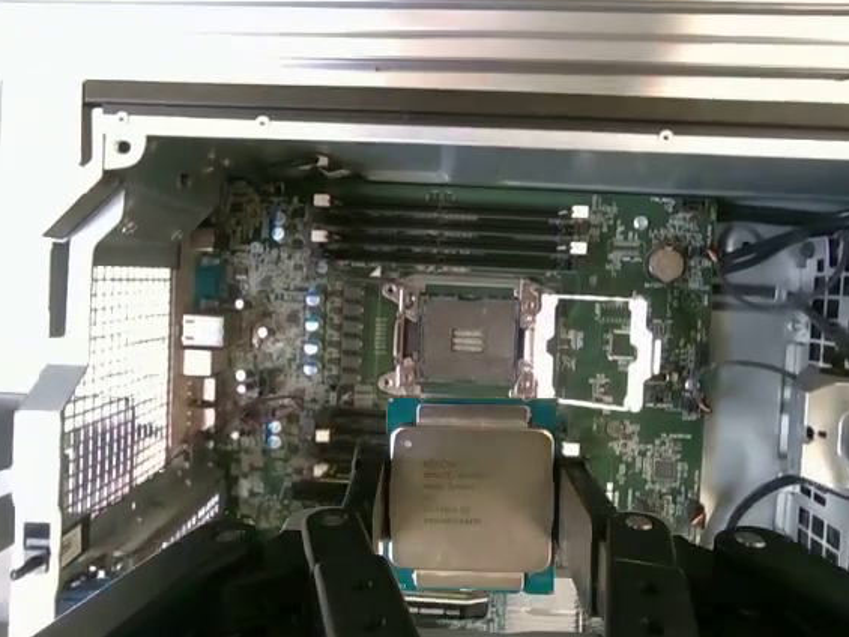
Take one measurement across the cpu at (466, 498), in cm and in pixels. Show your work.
True size ≈ 5.0 cm
Edges: (464, 589), (470, 401)
Size in the image = √((470 − 464)² + (589 − 401)²) = 188 px
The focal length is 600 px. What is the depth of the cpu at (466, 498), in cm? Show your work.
Distance from the camera = focal length × true size ÷ size in the image = 600 × 5.0 ÷ 188 = 16.0 cm
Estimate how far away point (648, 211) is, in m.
0.351
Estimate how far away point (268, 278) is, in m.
0.358
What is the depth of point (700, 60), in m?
0.364
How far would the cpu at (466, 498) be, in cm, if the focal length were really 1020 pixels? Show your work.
Distance from the camera = focal length × true size ÷ size in the image = 1020 × 5.0 ÷ 188 = 27.1 cm
